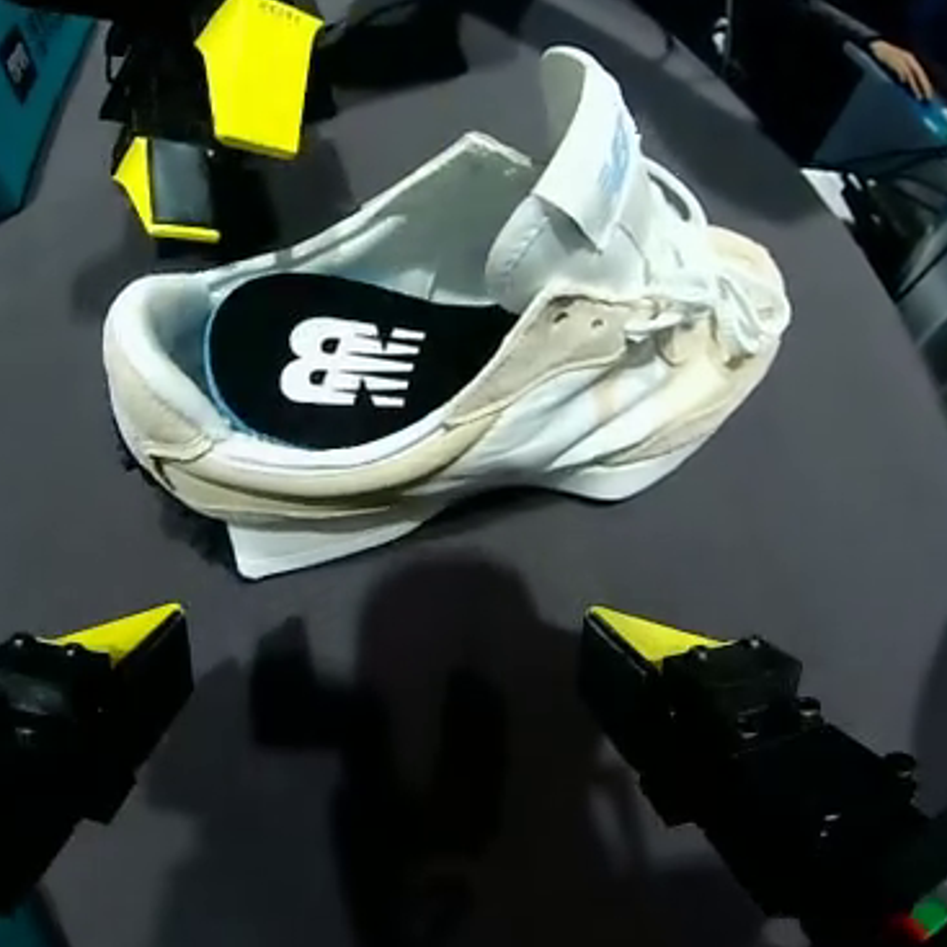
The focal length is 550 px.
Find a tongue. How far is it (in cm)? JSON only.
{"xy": [574, 230], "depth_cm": 11.4}
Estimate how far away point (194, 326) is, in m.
0.14
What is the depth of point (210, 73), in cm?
10.6
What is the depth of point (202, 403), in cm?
12.5
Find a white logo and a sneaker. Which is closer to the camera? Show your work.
White logo: pixel (339, 359), depth ≈ 16.5 cm
Sneaker: pixel (527, 331), depth ≈ 12.8 cm
Depths: 12.8 < 16.5
Answer: sneaker
